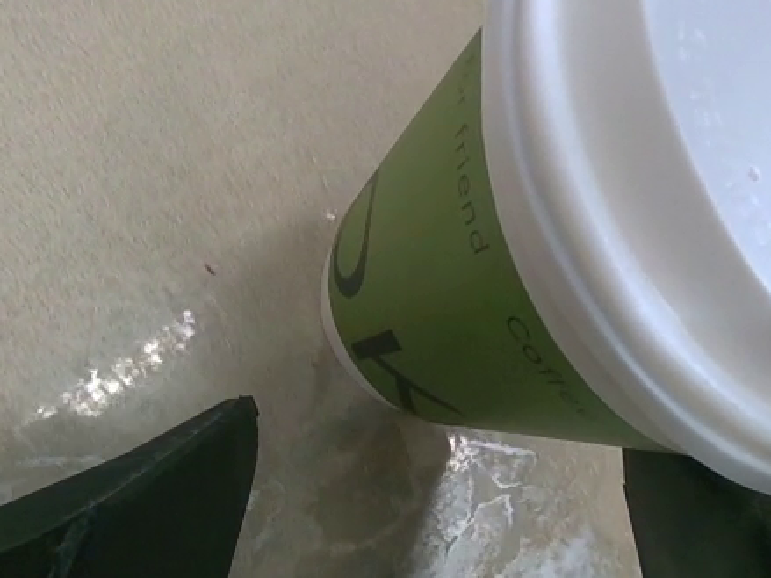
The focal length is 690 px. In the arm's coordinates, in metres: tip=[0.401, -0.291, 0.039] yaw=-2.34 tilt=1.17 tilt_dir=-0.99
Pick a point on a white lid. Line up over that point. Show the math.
White lid: pixel (754, 92)
Spot straight below the gripper: (437, 426)
Error right in the picture: about -0.006 m (as if seen from straight overhead; perspective puts the point's pixel right of the landing spot)
Error up in the picture: about 0.025 m
Picture right, in the arm's axes = (cos(yaw), sin(yaw)) = (cos(-2.34), sin(-2.34)) = (-0.696, -0.718)
Picture up, in the arm's axes = (-sin(yaw), cos(yaw)) = (0.718, -0.696)
Move = error right * picture right + error up * picture up = -0.006 * (-0.696, -0.718) + 0.025 * (0.718, -0.696) = (0.022, -0.013) m
New position = tip + move = (0.401, -0.291) + (0.022, -0.013) = (0.423, -0.304) m
Length of the move = sqrt(0.022^2 + (-0.013)^2) = 0.026 m
Already lined up (within 0.02 m)? 0.026 >= 0.02, so no
